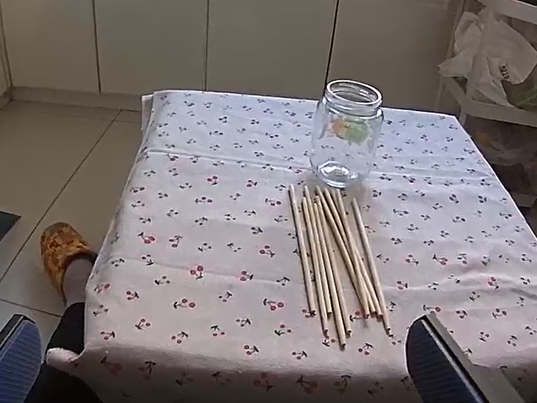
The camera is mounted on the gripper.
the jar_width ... 3 inches
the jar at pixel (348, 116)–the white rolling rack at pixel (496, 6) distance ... 28 inches
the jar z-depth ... 20 inches
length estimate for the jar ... 5 inches
